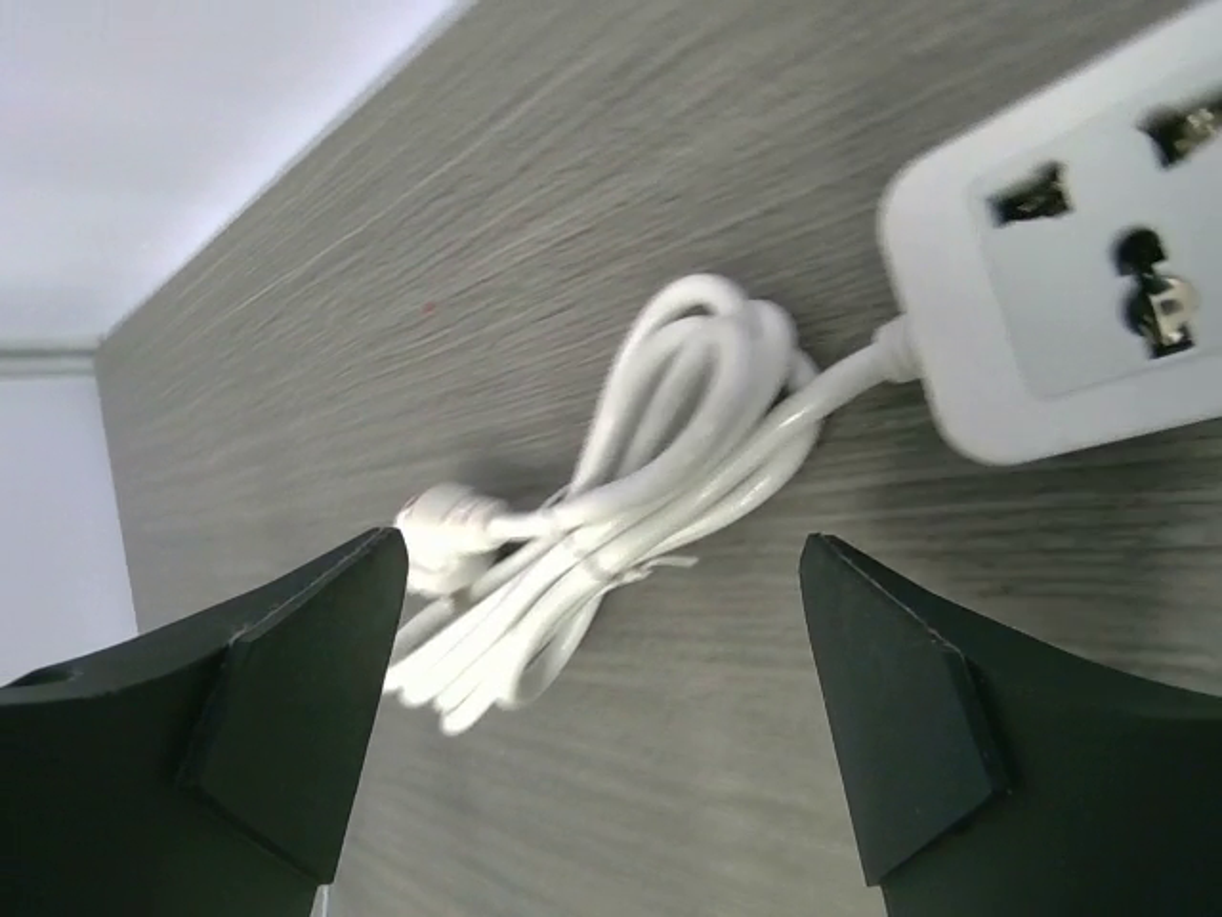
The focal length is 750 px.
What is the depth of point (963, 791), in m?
0.080
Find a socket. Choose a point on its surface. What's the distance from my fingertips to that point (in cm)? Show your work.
Where the fingertips would meet: at (599, 548), depth ≈ 14.9 cm
Socket: at (1054, 237), depth ≈ 10.1 cm
Ahead = object depth − fingertip depth = 10.1 − 14.9 = -4.8 cm
Right of the fingertips ≈ 6.3 cm
Down from the fingertips ≈ -4.8 cm
Distance = √(ahead² + right² + down²) = √((-4.8)² + 6.3² + (-4.8)²) = 9.3 cm
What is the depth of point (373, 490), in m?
0.300
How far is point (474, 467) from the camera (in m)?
0.249
